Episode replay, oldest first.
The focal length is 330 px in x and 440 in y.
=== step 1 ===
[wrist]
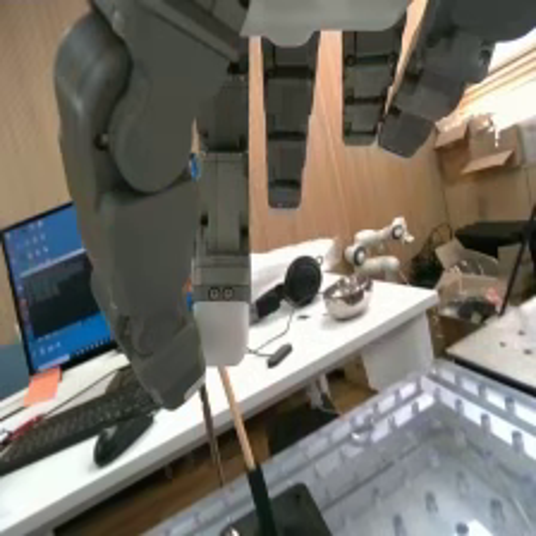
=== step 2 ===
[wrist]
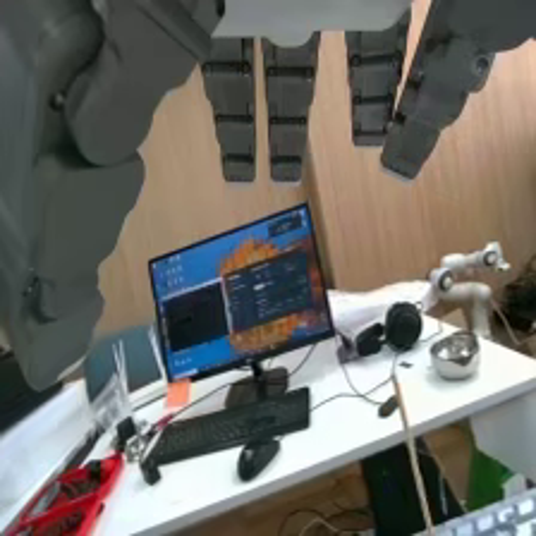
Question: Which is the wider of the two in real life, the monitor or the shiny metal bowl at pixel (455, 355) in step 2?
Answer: monitor

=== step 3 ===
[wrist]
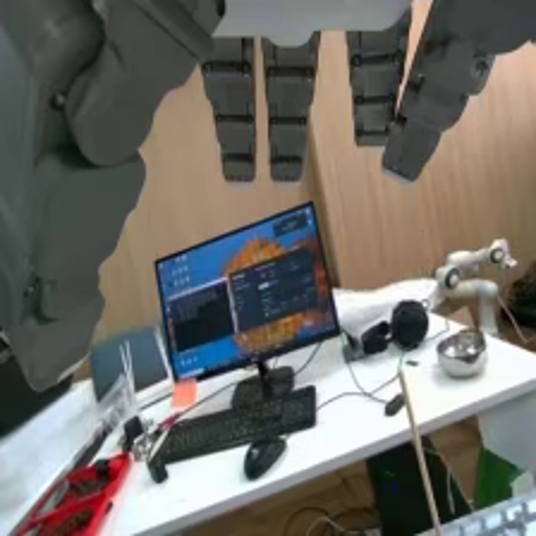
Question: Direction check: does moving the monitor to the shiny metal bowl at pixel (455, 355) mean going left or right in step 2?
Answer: right

